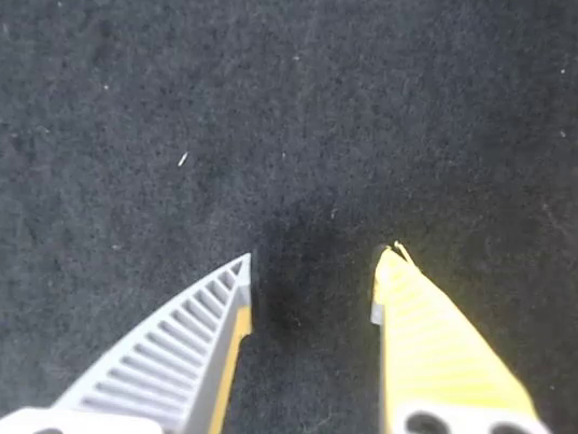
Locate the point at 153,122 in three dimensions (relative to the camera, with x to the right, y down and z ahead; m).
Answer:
(-0.036, -0.025, 0.130)

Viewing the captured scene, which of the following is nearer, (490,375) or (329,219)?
(490,375)

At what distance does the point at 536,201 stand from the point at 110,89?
0.395ft

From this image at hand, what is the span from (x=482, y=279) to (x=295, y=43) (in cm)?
8.3

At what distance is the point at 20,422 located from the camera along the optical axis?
0.071m

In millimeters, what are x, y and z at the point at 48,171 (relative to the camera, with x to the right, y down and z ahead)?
(-64, -12, 129)

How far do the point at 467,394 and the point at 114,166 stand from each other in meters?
0.099

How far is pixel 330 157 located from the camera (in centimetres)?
13.3

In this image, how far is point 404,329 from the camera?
0.100 meters

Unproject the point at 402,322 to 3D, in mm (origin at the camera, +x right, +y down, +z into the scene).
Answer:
(23, 22, 102)

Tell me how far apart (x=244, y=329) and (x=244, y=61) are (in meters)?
0.070

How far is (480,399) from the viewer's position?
0.081 meters

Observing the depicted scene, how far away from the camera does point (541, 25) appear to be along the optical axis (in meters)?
0.135

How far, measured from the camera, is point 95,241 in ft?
0.431

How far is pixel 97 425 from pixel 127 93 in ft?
0.285

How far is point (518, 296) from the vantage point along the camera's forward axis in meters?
0.140

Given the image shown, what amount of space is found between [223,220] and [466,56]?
80 mm

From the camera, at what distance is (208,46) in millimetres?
130

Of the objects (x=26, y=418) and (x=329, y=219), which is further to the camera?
(x=329, y=219)

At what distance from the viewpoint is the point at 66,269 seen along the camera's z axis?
131mm

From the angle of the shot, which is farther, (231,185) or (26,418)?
(231,185)
